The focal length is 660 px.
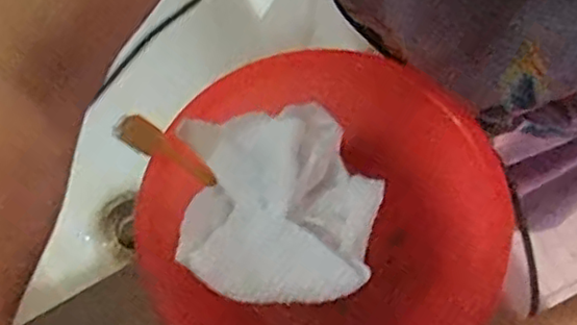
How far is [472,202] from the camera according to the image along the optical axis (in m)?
0.395

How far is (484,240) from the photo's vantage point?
38.8cm

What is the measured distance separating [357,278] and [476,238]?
0.342ft

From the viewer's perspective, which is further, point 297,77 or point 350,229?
point 297,77

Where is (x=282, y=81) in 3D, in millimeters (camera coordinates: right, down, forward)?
(-4, -51, 420)

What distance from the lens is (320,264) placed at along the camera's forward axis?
1.083 feet

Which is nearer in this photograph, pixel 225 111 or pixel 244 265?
pixel 244 265

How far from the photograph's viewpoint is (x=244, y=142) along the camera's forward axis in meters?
0.360

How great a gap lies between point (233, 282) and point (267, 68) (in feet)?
0.498

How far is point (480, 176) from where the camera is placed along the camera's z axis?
0.395 meters

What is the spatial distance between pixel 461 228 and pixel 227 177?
14.5 centimetres

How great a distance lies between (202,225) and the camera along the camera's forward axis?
353mm

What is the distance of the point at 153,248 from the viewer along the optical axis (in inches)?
15.57

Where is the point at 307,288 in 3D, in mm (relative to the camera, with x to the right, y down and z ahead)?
(10, 62, 327)

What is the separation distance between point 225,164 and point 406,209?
4.75 inches

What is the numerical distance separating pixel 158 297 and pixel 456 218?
18.5 centimetres

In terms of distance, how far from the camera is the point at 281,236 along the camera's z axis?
33.9 centimetres

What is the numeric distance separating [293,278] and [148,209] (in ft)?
0.367

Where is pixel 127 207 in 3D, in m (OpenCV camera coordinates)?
(-0.157, 0.044, 0.640)

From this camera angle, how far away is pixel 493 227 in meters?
0.388

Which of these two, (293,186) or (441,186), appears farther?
(441,186)
